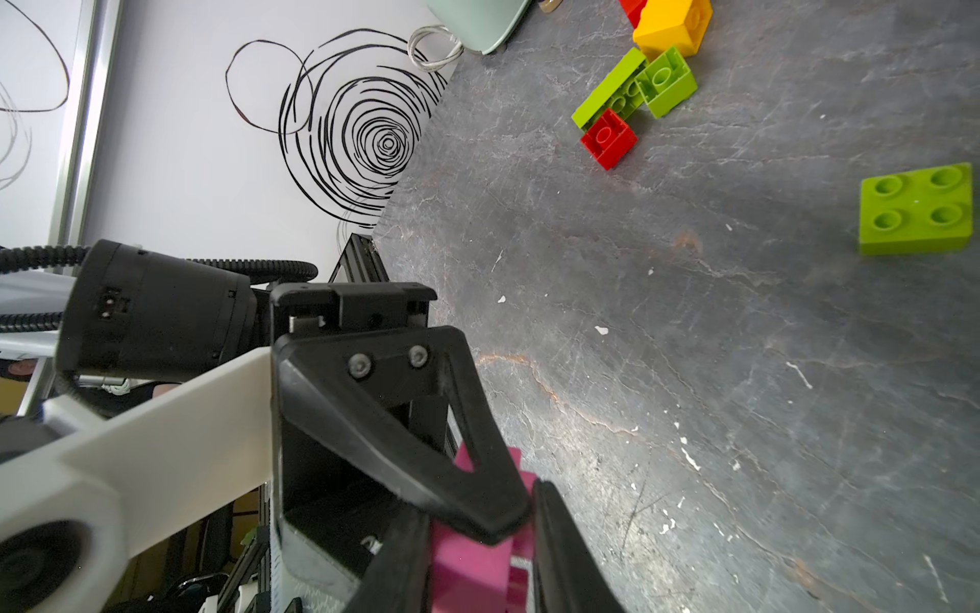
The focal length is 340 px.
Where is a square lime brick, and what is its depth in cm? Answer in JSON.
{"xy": [665, 81], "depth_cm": 25.6}
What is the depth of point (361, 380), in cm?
11.3
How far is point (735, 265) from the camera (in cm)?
21.7
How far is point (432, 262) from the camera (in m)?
0.47
